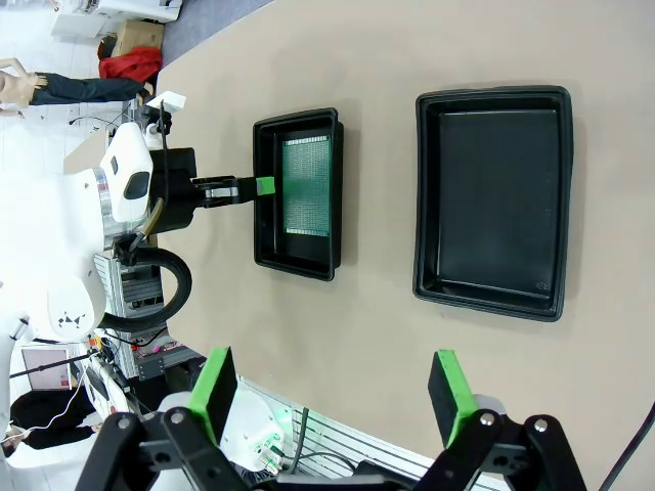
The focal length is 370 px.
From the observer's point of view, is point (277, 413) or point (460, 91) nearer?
point (460, 91)

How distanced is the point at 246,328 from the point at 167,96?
1.231 feet

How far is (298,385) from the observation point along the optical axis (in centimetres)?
50.8

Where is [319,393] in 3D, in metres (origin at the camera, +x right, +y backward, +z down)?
(-0.011, -0.483, 0.191)

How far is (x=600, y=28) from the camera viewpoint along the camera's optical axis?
0.682 ft

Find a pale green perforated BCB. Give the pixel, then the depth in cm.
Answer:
[308, 186], 44.3 cm

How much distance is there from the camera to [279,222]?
0.479 meters

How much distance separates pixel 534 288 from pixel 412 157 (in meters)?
0.174

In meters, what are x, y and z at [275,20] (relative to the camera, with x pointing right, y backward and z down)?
(-0.074, -0.442, -0.333)

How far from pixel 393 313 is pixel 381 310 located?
0.016 m

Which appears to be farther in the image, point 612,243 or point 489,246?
point 489,246

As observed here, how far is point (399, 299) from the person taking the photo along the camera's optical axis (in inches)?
15.12

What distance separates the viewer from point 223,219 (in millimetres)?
566

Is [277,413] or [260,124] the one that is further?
[277,413]

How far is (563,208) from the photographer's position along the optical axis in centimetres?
24.7

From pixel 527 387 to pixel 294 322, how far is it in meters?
0.309

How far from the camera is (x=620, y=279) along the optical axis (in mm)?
238

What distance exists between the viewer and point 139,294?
6.840ft
